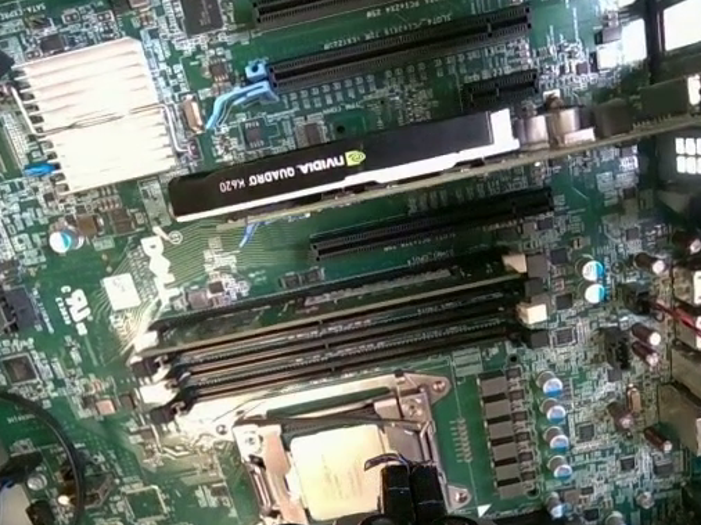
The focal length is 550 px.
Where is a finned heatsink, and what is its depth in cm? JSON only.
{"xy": [90, 99], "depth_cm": 18.3}
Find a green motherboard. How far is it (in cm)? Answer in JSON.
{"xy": [58, 323], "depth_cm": 21.8}
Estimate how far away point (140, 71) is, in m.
0.18
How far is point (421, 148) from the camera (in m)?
0.13
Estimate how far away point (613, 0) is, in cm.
18.4
